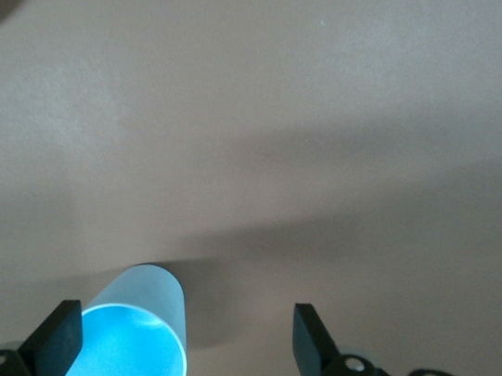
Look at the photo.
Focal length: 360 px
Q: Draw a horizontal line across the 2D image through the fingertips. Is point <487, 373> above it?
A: No
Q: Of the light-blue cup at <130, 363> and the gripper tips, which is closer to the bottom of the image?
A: The light-blue cup at <130, 363>
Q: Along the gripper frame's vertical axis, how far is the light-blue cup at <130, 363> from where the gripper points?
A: 72 millimeters down
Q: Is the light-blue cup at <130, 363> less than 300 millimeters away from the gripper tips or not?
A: Yes
